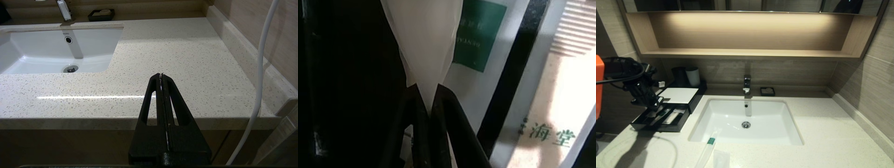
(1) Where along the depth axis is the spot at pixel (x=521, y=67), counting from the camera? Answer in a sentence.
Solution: That's 16.6 centimetres.
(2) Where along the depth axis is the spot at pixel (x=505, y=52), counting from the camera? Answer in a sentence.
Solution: That's 15.3 centimetres.
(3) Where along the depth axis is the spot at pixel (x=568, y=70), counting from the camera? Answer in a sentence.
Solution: That's 16.5 centimetres.
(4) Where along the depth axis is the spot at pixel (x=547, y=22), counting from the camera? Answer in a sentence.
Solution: That's 15.8 centimetres.
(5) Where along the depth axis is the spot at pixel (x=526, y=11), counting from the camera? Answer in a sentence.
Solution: That's 15.3 centimetres.
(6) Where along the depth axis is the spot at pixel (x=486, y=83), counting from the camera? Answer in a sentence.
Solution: That's 15.8 centimetres.
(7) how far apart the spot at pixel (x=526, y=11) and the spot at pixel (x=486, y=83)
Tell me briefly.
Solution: Somewhere around 3.3 centimetres.
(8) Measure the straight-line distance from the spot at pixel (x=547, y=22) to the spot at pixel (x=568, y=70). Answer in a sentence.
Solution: My estimate is 2.4 centimetres.
